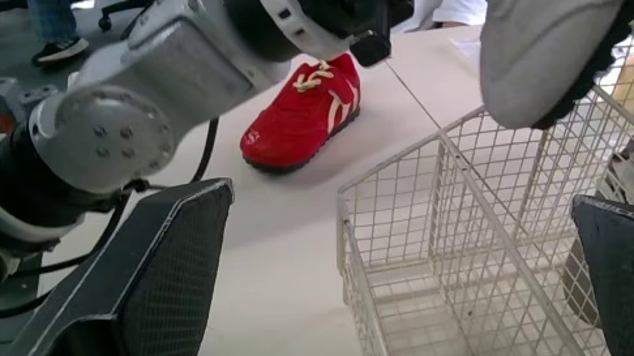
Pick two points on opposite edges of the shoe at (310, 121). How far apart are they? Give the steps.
Real span ≈ 6.6 cm
Opposite edges: (281, 92), (328, 139)
Span in the image = √((328 - 281)² + (139 - 92)²) = 66 px
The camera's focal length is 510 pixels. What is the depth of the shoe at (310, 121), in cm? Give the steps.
Distance from the camera = focal length · real span / span in the image = 510 · 6.6 / 66 = 51.0 cm
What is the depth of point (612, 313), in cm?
8.4
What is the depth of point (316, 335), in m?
0.341
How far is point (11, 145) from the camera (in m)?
0.235
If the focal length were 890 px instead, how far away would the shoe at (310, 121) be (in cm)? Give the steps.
Distance from the camera = focal length · real span / span in the image = 890 · 6.6 / 66 = 89.0 cm
